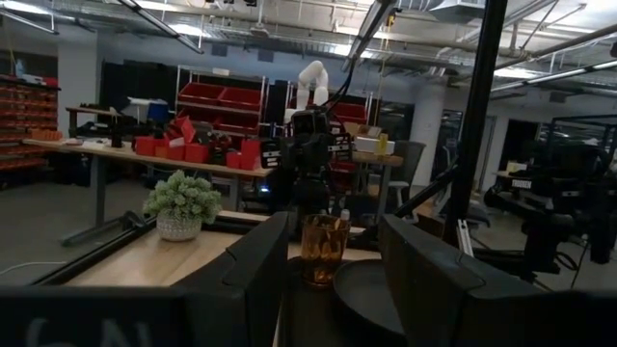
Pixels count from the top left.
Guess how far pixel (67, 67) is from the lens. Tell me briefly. 5.40 m.
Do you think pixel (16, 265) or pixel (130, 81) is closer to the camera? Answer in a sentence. The nearer one is pixel (16, 265).
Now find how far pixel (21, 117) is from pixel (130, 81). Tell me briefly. Roughly 1.60 m.
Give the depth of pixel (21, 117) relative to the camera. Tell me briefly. 4.43 m from the camera.
